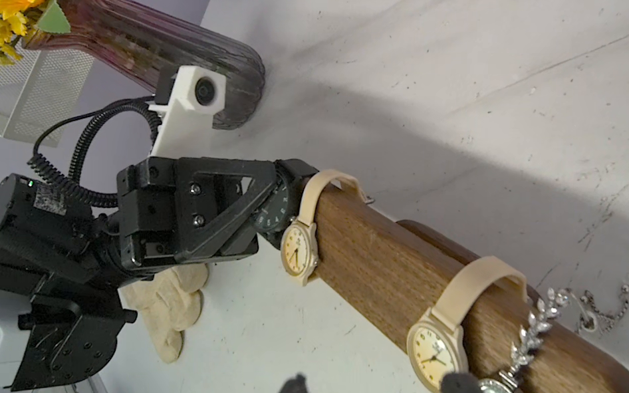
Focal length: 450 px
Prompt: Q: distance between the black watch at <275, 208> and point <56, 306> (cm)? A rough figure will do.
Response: approx. 19 cm

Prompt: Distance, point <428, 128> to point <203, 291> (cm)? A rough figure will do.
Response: approx. 31 cm

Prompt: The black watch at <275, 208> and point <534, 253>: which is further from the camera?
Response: the black watch at <275, 208>

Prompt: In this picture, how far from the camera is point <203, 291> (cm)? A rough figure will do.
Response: approx. 52 cm

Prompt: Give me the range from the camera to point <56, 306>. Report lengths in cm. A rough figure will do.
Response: approx. 38 cm

